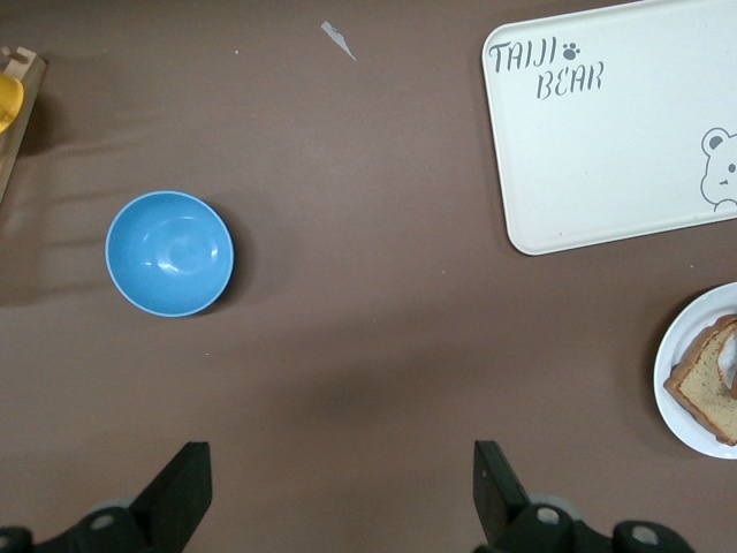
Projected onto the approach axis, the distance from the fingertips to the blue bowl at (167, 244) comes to 34.9 cm.
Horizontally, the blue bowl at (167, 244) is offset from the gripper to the left.
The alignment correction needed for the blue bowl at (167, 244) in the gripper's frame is 22.3 cm to the left and 7.4 cm up.
